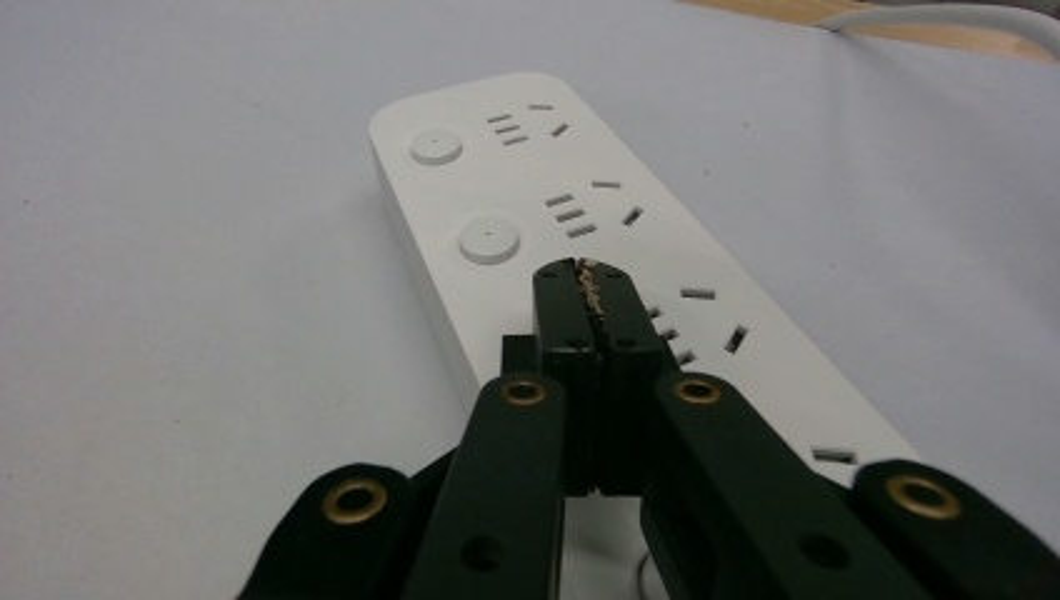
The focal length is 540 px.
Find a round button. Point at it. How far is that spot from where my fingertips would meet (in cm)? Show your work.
Where the fingertips would meet: at (571, 341), depth ≈ 11.2 cm
Round button: at (488, 233), depth ≈ 13.1 cm
Ahead = object depth - fingertip depth = 13.1 - 11.2 = 1.9 cm
Right of the fingertips ≈ -1.8 cm
Down from the fingertips ≈ -2.5 cm
Total distance = √(ahead² + right² + down²) = √(1.9² + (-1.8)² + (-2.5)²) = 3.6 cm
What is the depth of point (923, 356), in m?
0.144
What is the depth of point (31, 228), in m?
0.184
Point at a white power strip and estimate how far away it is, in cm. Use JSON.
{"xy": [521, 188], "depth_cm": 14.3}
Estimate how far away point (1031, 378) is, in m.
0.139
